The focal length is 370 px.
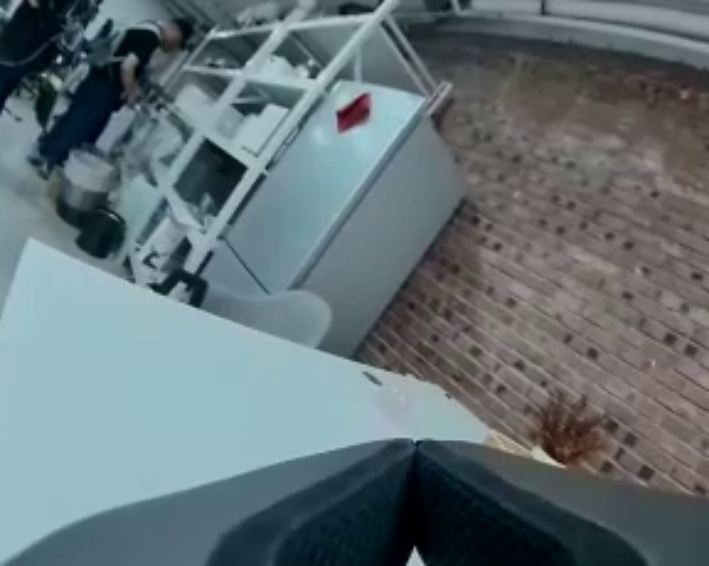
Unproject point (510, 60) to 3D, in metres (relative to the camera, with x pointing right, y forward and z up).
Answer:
(0.857, 1.766, 1.265)

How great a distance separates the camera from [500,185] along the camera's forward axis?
61.24 inches

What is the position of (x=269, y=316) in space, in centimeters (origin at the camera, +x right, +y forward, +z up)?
(-26.0, 114.0, -10.2)

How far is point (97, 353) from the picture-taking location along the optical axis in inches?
14.67

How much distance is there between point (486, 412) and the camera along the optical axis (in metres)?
1.29

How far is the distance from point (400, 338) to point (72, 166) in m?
2.28

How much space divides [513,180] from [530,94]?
0.54 metres

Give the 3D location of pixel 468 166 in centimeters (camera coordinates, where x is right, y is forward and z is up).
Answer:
(55.2, 169.6, 57.3)

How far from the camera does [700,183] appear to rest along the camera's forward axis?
1025mm

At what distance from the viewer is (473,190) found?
163.5 centimetres

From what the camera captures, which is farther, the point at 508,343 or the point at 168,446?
the point at 508,343

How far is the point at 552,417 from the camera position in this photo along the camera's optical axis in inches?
34.21

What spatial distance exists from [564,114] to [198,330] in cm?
174.5

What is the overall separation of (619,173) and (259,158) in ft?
4.91

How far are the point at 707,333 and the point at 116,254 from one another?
117.83 inches

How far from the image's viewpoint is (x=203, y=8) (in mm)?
4346

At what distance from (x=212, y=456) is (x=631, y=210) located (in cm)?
152.1

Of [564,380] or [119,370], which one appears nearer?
[119,370]

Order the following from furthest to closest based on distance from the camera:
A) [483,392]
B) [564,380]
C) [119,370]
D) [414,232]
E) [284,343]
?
[414,232], [483,392], [564,380], [284,343], [119,370]

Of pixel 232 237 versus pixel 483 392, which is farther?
pixel 232 237

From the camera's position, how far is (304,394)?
615 mm

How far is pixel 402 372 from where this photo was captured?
1.55 m

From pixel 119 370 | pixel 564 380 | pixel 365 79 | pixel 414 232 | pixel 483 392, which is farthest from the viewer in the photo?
pixel 365 79
